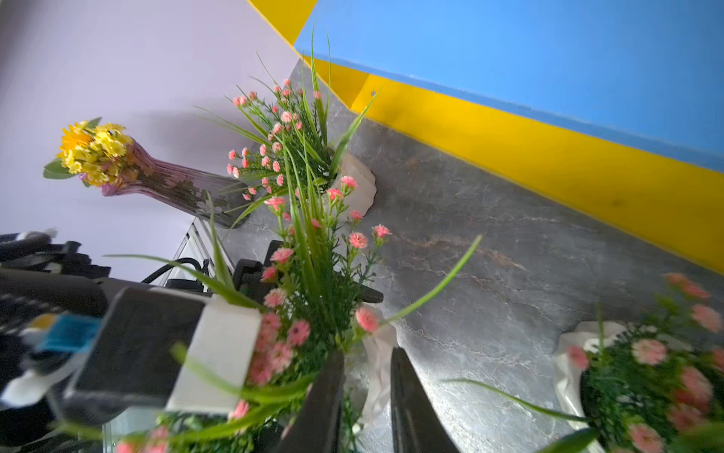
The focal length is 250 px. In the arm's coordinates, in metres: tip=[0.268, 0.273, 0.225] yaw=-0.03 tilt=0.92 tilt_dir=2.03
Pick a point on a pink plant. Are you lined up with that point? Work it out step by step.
Pink plant: at (647, 350)
Where the gripper would land, going straight down: (472, 330)
Gap right in the picture: about 0.099 m
Gap up in the picture: about 0.004 m
Picture right, in the arm's axes = (cos(yaw), sin(yaw)) = (cos(-0.03), sin(-0.03)) = (1.000, -0.030)
Picture up, in the arm's axes = (-sin(yaw), cos(yaw)) = (0.030, 1.000)
Move = gap right * picture right + gap up * picture up = 0.099 * (1.000, -0.030) + 0.004 * (0.030, 1.000) = (0.099, 0.001) m
Target = tip + move = (0.268, 0.273) + (0.099, 0.001) = (0.367, 0.274) m
Length of the move = sqrt(0.099^2 + 0.001^2) = 0.099 m
Lined up (within 0.02 m)? 0.099 >= 0.02, so no
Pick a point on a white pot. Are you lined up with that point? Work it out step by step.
White pot: at (360, 203)
Where the gripper would land, going straight down: (472, 330)
Gap right in the picture: about -0.131 m
Gap up in the picture: about 0.154 m
Picture right, in the arm's axes = (cos(yaw), sin(yaw)) = (cos(-0.03), sin(-0.03)) = (1.000, -0.030)
Picture up, in the arm's axes = (-sin(yaw), cos(yaw)) = (0.030, 1.000)
Move = gap right * picture right + gap up * picture up = -0.131 * (1.000, -0.030) + 0.154 * (0.030, 1.000) = (-0.126, 0.158) m
Target = tip + move = (0.268, 0.273) + (-0.126, 0.158) = (0.142, 0.431) m
Length of the move = sqrt((-0.126)^2 + 0.158^2) = 0.202 m
Lined up (within 0.02 m)? 0.202 >= 0.02, so no
